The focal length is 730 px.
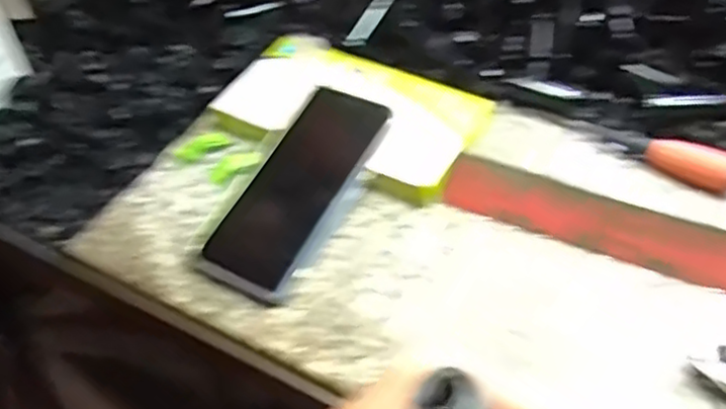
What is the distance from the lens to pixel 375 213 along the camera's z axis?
0.48 m

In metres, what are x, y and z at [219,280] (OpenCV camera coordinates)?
(-0.089, 0.048, 0.454)

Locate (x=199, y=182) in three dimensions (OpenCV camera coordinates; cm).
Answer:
(-11.6, -1.5, 51.9)

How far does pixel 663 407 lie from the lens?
14.85 inches

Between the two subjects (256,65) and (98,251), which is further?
(256,65)

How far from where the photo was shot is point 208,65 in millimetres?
591

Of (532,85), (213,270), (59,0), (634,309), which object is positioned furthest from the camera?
(59,0)

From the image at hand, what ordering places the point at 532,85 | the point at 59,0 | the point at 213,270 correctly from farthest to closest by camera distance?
the point at 59,0, the point at 532,85, the point at 213,270

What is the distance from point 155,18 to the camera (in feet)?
2.13

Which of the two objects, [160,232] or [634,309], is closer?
[634,309]

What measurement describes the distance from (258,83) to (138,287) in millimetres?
182

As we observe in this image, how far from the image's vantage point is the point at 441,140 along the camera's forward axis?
0.49 metres

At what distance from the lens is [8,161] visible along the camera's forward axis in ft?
1.81

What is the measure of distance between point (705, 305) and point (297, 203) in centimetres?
24.8

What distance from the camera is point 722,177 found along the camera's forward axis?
46.1cm

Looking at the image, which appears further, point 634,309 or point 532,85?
point 532,85

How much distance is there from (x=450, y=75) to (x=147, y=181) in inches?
9.16

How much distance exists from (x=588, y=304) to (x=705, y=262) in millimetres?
72

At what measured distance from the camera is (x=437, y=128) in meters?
0.50

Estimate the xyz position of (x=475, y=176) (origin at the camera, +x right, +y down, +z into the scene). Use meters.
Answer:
(0.073, -0.018, 0.474)

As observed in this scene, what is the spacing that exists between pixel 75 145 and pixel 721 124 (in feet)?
1.55

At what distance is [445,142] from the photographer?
492 mm

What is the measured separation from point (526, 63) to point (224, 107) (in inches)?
9.13
